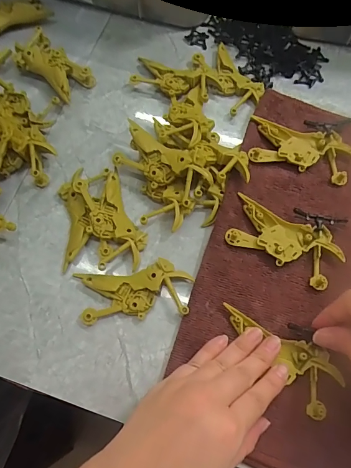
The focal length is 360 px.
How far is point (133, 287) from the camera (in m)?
0.308
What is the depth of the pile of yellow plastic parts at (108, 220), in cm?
34.0
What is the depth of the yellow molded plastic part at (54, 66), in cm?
40.2
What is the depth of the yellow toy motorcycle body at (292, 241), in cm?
32.7
